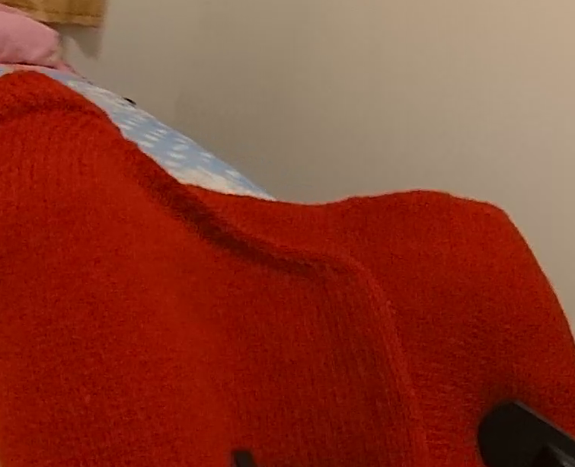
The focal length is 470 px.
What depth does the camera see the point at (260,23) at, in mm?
1795 mm.
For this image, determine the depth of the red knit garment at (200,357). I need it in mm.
99 mm.
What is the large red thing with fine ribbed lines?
It is a knitted garment, such as a sweater.
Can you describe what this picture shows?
A red knitted garment fills most of the view, with a blue and white patterned cloth, something pink and a plain pale wall behind it, and dark gripper parts at the bottom edge.
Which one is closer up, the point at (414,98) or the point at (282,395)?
The point at (282,395).
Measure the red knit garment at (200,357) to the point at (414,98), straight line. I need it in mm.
1471 mm.
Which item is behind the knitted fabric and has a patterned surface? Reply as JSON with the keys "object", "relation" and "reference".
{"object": "blue and white patterned fabric", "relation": "behind", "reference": "red knitted fabric"}
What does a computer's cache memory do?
It keeps recently or often used data close to the processor so it can be reached quickly.
